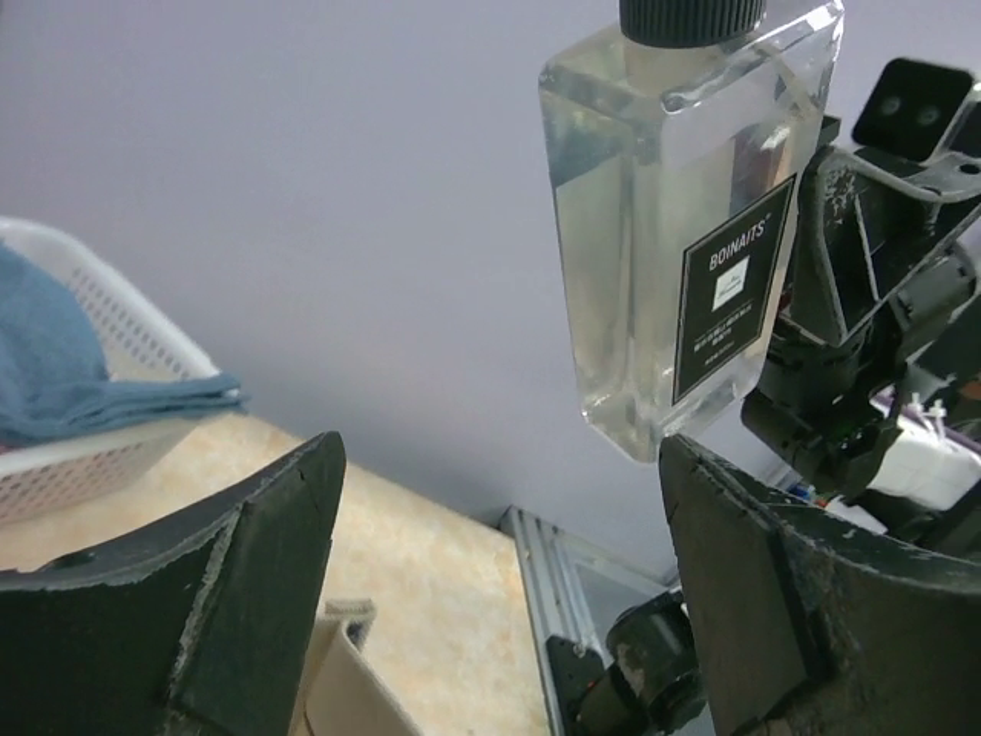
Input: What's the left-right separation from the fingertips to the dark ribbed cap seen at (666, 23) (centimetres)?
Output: right by 4.1 centimeters
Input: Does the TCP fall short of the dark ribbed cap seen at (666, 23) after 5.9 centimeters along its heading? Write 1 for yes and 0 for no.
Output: 1
